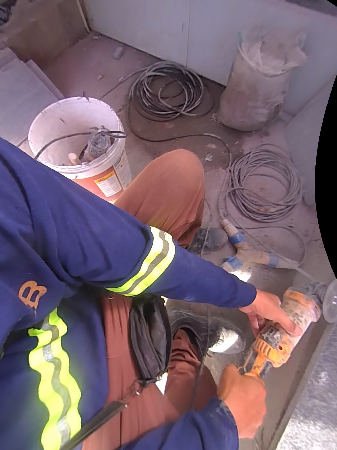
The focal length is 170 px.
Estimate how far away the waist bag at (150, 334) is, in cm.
34.5
